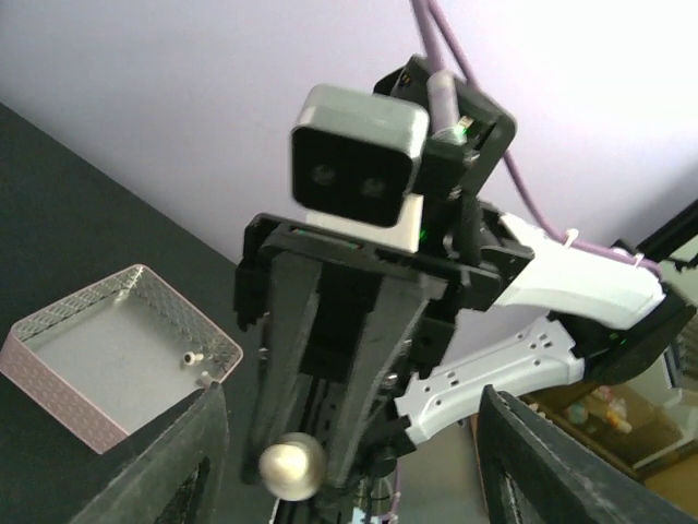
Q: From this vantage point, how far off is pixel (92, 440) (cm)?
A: It's about 38.5cm away.
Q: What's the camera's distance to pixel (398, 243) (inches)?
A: Estimated at 7.4in.
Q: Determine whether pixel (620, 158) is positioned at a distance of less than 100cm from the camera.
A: Yes
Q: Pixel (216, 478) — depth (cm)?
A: Close to 8.7cm.
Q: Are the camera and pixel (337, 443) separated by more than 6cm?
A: Yes
